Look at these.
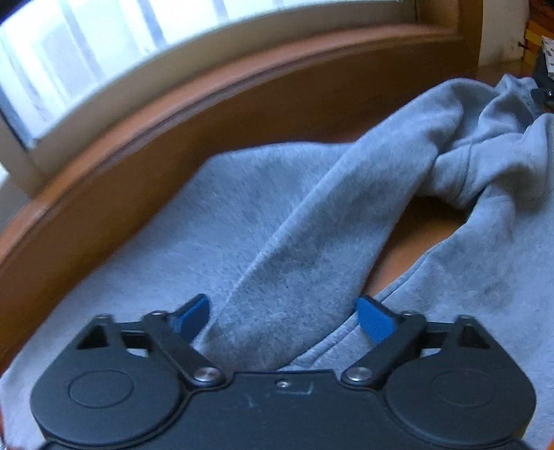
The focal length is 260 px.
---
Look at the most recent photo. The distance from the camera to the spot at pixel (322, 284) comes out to 16.8 centimeters.
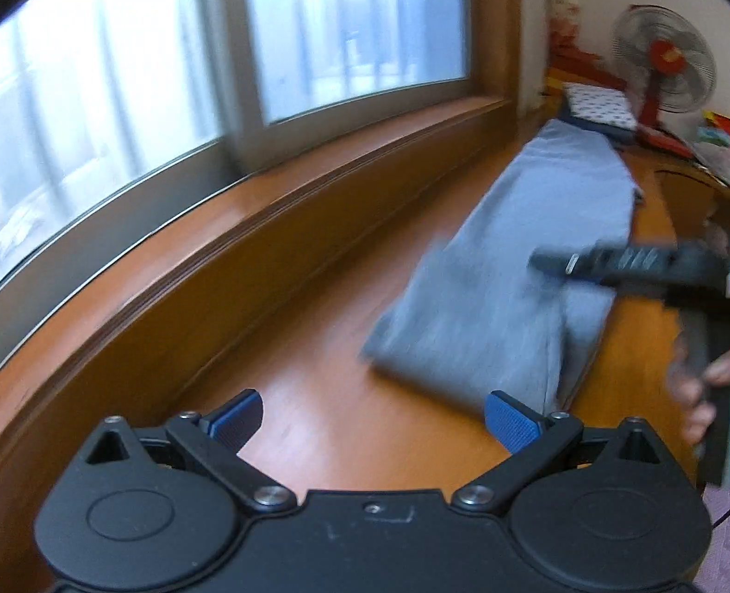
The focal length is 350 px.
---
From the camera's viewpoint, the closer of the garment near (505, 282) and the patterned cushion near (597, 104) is the garment.
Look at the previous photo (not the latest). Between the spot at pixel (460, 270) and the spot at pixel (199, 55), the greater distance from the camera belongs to the spot at pixel (199, 55).
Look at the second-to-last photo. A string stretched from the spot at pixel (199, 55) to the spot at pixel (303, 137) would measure 16.7 centimeters.
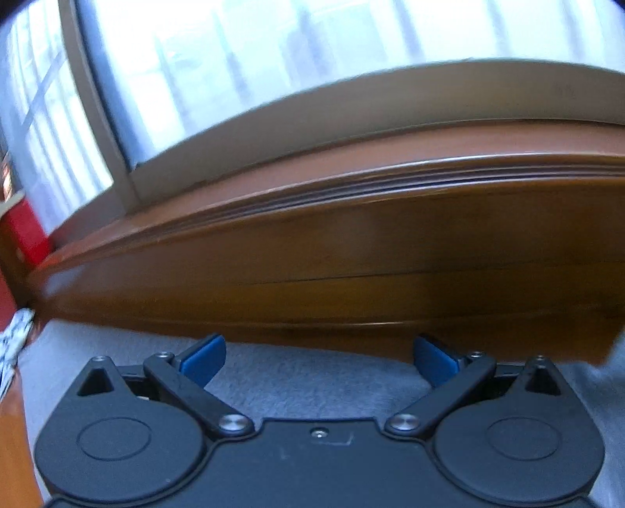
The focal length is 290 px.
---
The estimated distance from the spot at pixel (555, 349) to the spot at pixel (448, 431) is 12.4 centimeters.
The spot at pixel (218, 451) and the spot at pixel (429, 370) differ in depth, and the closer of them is the spot at pixel (218, 451).
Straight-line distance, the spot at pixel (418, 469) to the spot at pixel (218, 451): 4.1 centimeters.
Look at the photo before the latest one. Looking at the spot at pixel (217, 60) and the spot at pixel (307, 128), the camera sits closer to the spot at pixel (217, 60).
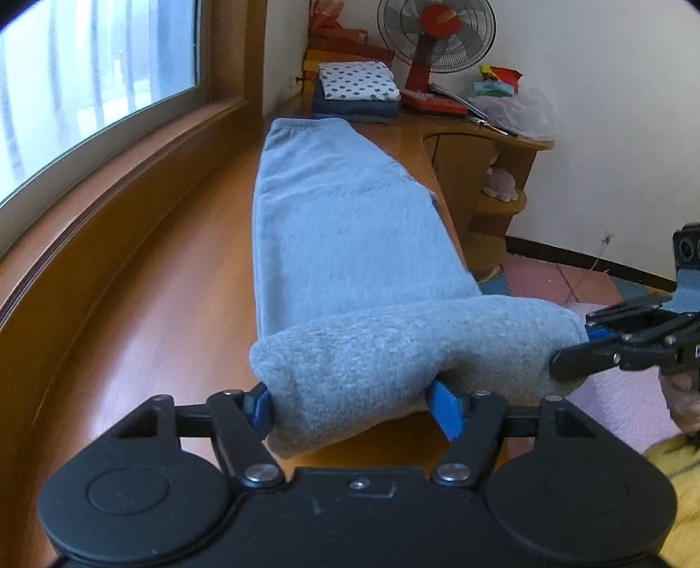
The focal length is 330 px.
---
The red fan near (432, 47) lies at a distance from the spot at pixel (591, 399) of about 128.4 centimeters.
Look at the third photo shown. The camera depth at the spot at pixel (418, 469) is 4.5 centimeters.
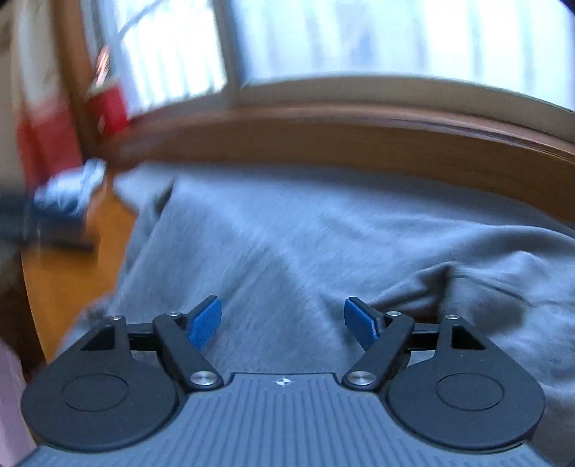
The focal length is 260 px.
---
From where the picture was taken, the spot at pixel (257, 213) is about 35.7 centimeters away.
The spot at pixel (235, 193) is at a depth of 41.5 centimeters.
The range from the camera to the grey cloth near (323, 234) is 29.2 centimeters.
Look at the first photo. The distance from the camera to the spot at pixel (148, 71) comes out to 22.6 centimeters.
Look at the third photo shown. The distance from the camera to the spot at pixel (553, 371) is 7.3 centimeters.
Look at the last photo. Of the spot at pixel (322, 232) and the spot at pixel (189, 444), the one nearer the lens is the spot at pixel (189, 444).
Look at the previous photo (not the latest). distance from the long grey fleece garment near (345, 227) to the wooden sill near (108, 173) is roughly 33.3 centimeters
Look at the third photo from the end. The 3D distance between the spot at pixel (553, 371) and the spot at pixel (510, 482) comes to 5.9 centimeters.
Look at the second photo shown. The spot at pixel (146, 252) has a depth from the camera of 27.3 centimeters.
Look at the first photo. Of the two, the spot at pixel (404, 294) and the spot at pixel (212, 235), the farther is the spot at pixel (212, 235).
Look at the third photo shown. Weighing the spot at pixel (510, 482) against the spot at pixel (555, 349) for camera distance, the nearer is the spot at pixel (510, 482).
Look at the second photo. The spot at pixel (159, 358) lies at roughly 24.4 centimeters from the camera.
